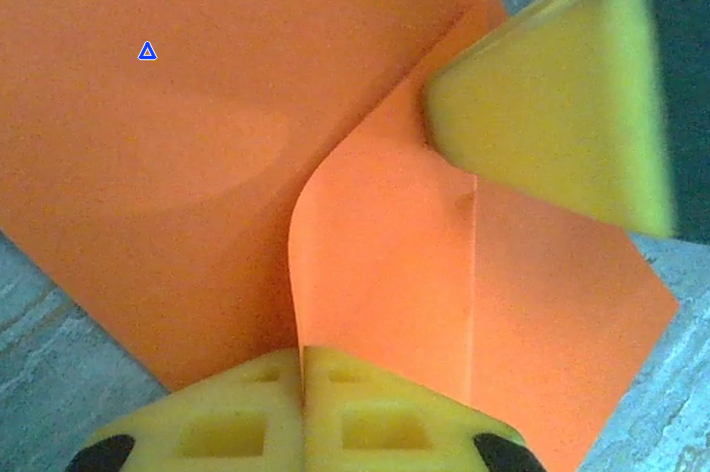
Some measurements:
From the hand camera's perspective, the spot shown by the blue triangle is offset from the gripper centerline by 53 millimetres up.
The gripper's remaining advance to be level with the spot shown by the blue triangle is 13 millimetres.
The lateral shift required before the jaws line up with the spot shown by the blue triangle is 23 millimetres to the left.
